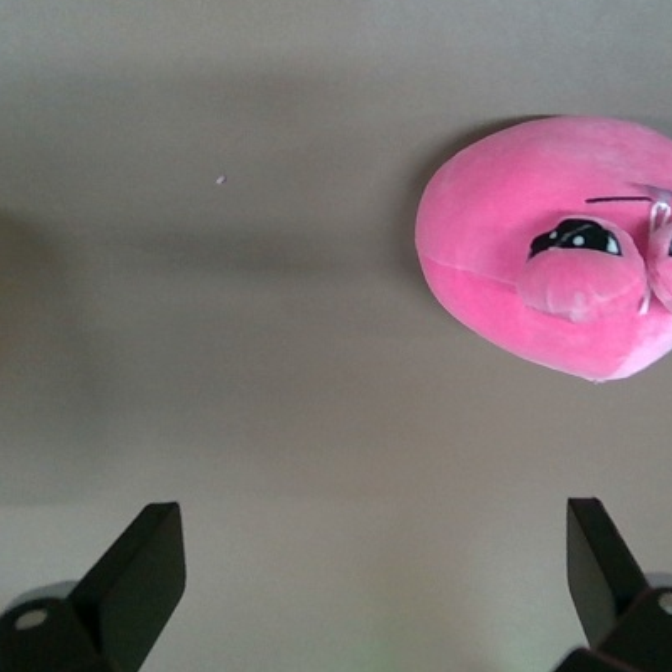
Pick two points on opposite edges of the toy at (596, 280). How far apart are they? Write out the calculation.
Actual size ~ 15.4 cm
Endpoints: (539, 119), (630, 375)
Size in pixels = sqrt((630 - 539)**2 + (375 - 119)**2) = 272 px
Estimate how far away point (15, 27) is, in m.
0.41
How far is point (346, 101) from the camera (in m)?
0.43
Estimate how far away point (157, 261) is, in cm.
46.7
